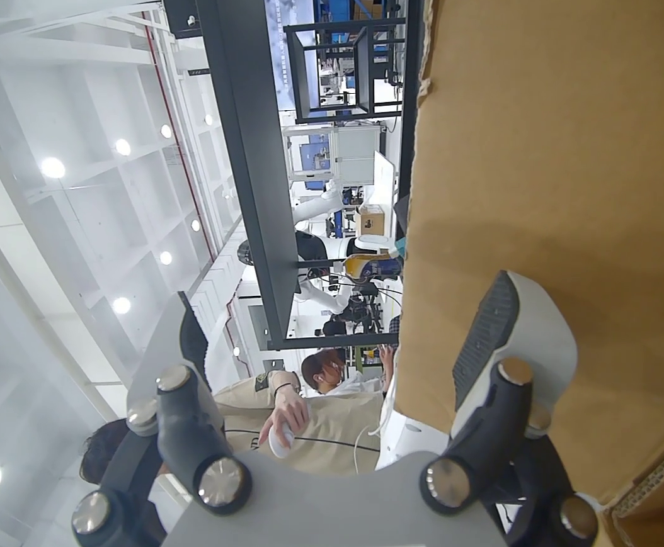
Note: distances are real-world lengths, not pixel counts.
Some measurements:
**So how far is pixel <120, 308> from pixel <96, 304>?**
34.1 cm

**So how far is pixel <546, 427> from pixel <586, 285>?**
5.4 cm

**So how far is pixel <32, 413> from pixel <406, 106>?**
500.4 cm

